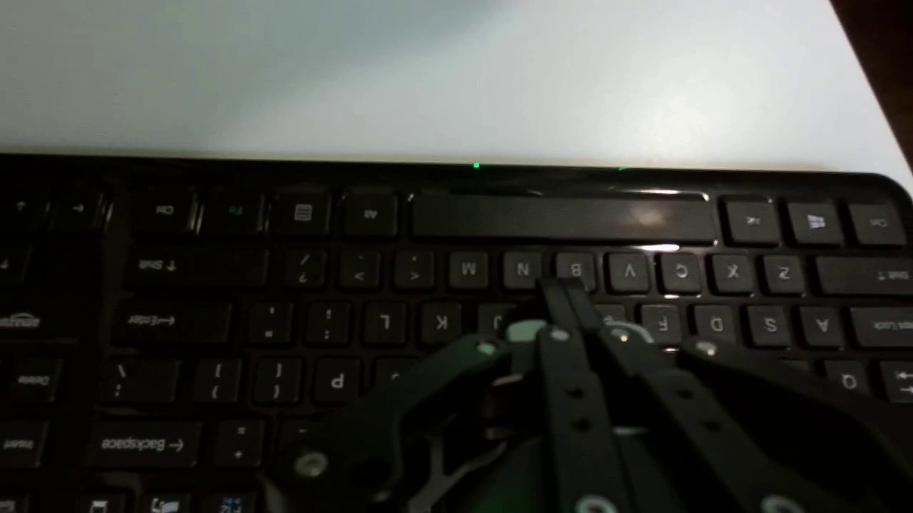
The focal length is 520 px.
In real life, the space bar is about 0.11m long.
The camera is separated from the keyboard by 0.18m.
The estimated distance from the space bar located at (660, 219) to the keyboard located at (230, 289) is 0.16m.
